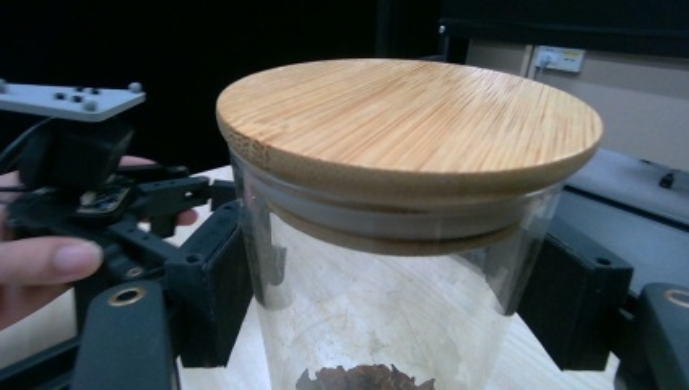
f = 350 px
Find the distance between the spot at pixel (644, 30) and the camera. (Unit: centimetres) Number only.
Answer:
32.1
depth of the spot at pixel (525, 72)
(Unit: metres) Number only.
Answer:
1.536
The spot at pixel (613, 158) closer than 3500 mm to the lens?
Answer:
yes
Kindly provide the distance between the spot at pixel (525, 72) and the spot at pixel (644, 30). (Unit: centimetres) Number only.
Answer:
137.7
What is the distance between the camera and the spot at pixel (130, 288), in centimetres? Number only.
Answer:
6.3
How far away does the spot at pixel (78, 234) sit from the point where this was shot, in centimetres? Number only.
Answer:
16.8
